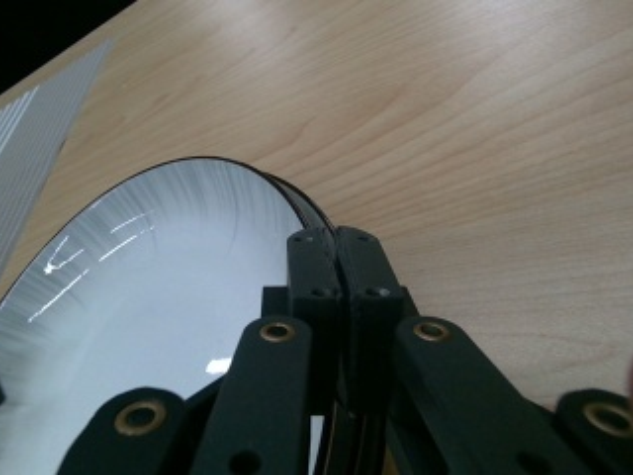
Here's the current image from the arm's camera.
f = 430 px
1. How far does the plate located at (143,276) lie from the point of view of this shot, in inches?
7.5
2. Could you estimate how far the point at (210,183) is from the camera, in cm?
17.3
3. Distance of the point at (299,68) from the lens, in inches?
10.1
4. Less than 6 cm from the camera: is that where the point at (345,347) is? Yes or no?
no
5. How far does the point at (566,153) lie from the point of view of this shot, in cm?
15.0
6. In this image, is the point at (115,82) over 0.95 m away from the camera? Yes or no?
no
